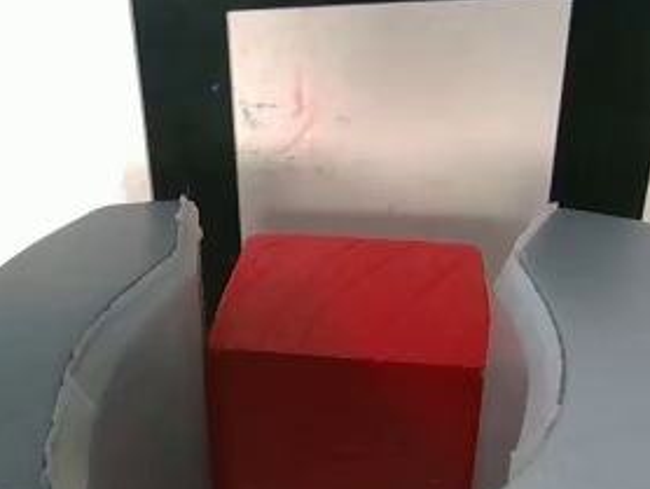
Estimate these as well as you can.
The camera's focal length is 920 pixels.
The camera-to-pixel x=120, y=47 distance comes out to 17.3 centimetres.
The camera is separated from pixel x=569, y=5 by 17.1 centimetres.
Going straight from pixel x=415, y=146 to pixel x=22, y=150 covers 7.9 centimetres.
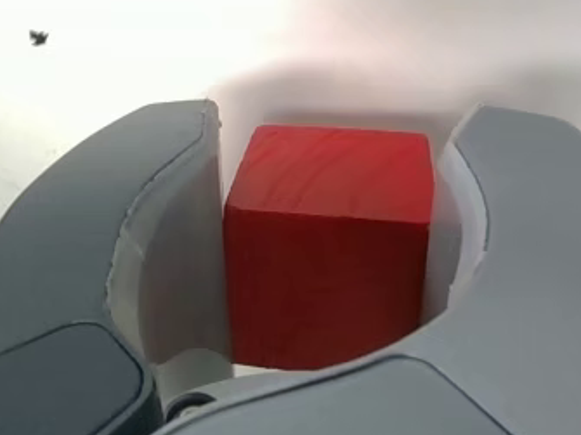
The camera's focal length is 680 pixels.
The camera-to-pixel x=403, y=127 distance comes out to 18.8 centimetres.
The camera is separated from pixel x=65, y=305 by 7.6 centimetres.
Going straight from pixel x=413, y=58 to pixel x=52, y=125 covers 10.6 centimetres.
